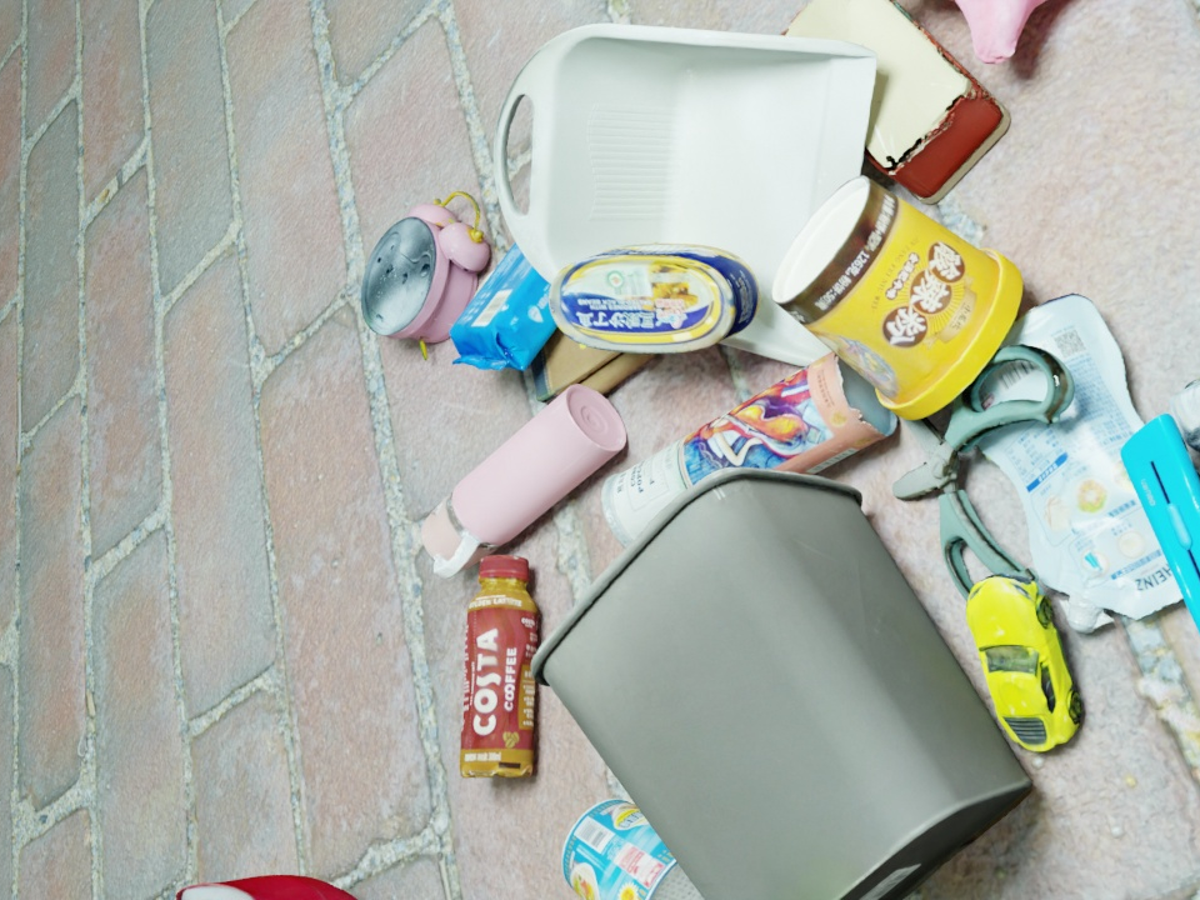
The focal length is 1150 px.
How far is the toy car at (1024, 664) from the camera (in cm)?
65.3
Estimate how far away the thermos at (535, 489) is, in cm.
94.3
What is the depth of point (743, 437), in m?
0.771
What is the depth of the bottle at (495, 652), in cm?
92.5
